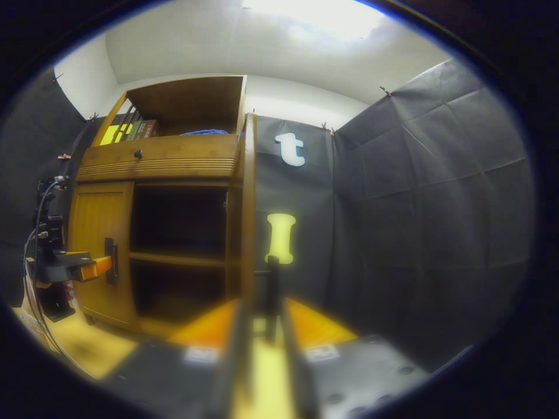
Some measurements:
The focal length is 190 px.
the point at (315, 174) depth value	120.0 centimeters
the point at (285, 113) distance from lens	147.5 centimeters
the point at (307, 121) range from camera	138.3 centimeters
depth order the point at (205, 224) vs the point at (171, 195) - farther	the point at (205, 224)
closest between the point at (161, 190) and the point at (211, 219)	the point at (161, 190)
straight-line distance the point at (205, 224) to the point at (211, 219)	3.6 centimeters
